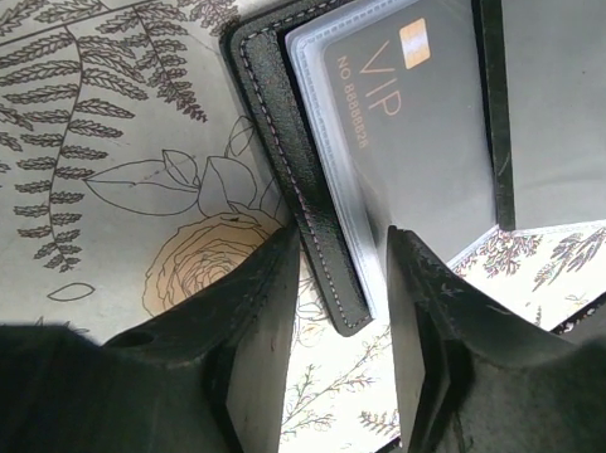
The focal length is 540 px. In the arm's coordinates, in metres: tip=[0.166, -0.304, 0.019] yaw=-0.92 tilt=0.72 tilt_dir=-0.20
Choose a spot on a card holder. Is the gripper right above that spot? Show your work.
Card holder: pixel (255, 47)
Where the gripper would land: (344, 241)
Offset right in the image ~ -0.021 m
Offset up in the image ~ 0.055 m
Image right, in the arm's axes = (cos(yaw), sin(yaw)) = (cos(-0.92), sin(-0.92)) = (0.606, -0.796)
Image up, in the arm's axes = (-sin(yaw), cos(yaw)) = (0.796, 0.606)
Move = offset right * image right + offset up * image up = -0.021 * (0.606, -0.796) + 0.055 * (0.796, 0.606) = (0.031, 0.050) m
Goal = tip + move = (0.166, -0.304) + (0.031, 0.050) = (0.197, -0.254) m
Length of the move = sqrt(0.031**2 + 0.050**2) = 0.059 m
Lined up (within 0.02 m)? 0.059 >= 0.02, so no
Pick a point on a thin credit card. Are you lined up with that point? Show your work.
Thin credit card: pixel (403, 67)
Where the gripper would land: (344, 241)
Offset right in the image ~ 0.017 m
Offset up in the image ~ 0.046 m
Image right, in the arm's axes = (cos(yaw), sin(yaw)) = (cos(-0.92), sin(-0.92)) = (0.606, -0.796)
Image up, in the arm's axes = (-sin(yaw), cos(yaw)) = (0.796, 0.606)
Move = offset right * image right + offset up * image up = 0.017 * (0.606, -0.796) + 0.046 * (0.796, 0.606) = (0.047, 0.014) m
Goal = tip + move = (0.166, -0.304) + (0.047, 0.014) = (0.213, -0.290) m
Length of the move = sqrt(0.047**2 + 0.014**2) = 0.049 m
Lined up (within 0.02 m)? 0.049 >= 0.02, so no
